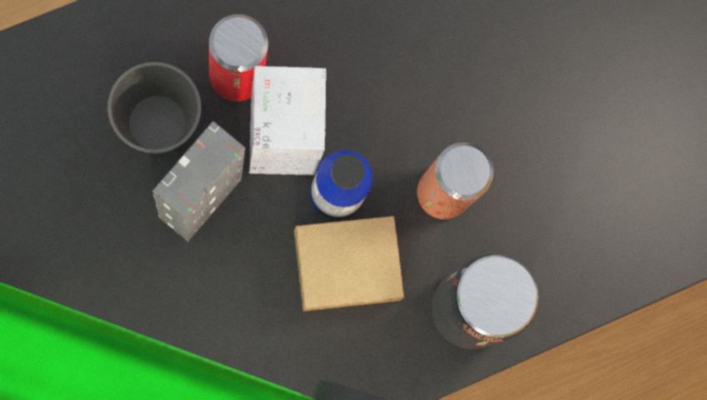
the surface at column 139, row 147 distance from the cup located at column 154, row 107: 9 cm.
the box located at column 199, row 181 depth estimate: 131 cm.
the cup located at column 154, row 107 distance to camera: 149 cm.
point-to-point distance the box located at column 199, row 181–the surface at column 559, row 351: 114 cm.
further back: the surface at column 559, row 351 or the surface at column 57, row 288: The surface at column 559, row 351.
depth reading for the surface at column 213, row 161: 132 cm.
